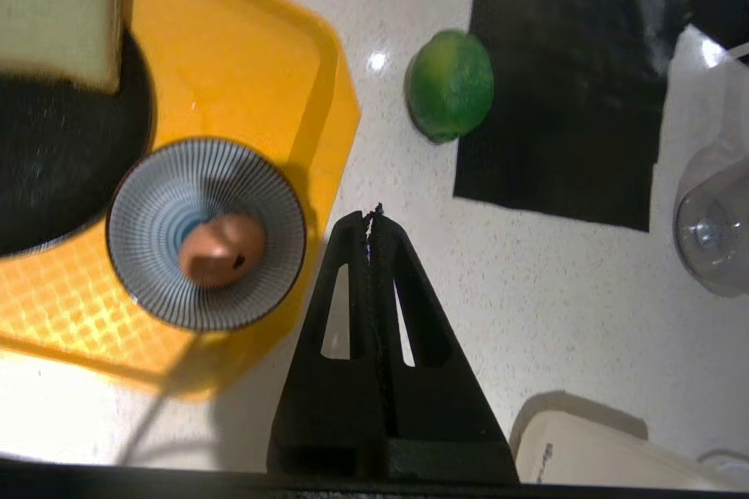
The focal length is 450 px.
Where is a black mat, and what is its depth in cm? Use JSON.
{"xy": [571, 104], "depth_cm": 44.7}
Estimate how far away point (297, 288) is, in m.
0.319
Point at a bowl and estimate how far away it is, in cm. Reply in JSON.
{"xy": [155, 174], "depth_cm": 26.9}
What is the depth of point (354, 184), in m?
0.365
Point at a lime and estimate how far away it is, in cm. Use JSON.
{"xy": [451, 85], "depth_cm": 33.8}
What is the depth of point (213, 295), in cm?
29.6
